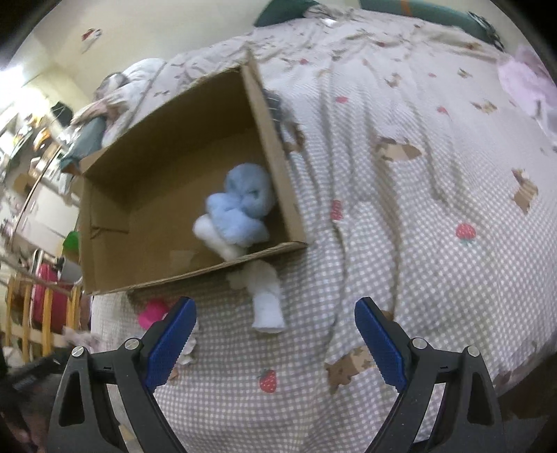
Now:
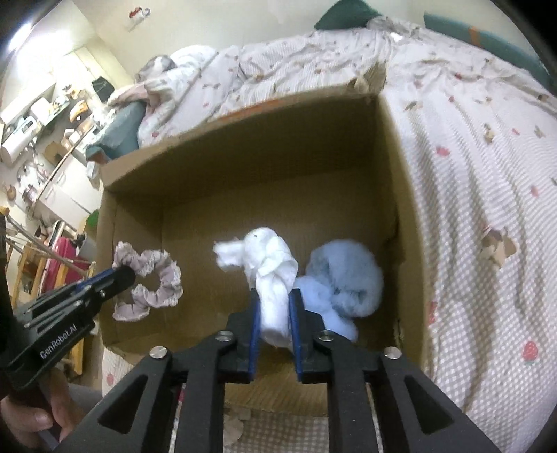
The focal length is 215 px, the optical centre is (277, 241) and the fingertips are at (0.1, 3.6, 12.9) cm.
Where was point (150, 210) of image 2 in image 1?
[117, 191]
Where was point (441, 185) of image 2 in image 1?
[336, 122]
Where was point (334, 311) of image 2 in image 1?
[240, 211]
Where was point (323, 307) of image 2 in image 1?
[230, 208]
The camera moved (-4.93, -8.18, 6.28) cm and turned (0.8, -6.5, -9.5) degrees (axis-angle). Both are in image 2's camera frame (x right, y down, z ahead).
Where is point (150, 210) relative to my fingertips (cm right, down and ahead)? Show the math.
Match in image 1: (117, 191)
Lens distortion: too large to triangulate
Depth ≈ 25.3 cm
Right of the camera ≈ -17.3 cm
Down from the camera ≈ -4.3 cm
From the fingertips = (right, down, depth) - fingertips = (-17.3, -4.3, 25.3) - (0.1, 3.6, 12.9) = (-17.4, -7.9, 12.4) cm
Would closing now pinch that exact spot? no
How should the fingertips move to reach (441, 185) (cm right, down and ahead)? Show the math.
Match in image 1: (336, 122)
Lens distortion: too large to triangulate
Depth ≈ 18.8 cm
Right of the camera ≈ 19.0 cm
Down from the camera ≈ -6.4 cm
From the fingertips = (right, down, depth) - fingertips = (19.0, -6.4, 18.8) - (0.1, 3.6, 12.9) = (18.9, -10.0, 5.9) cm
Would closing now pinch that exact spot? no
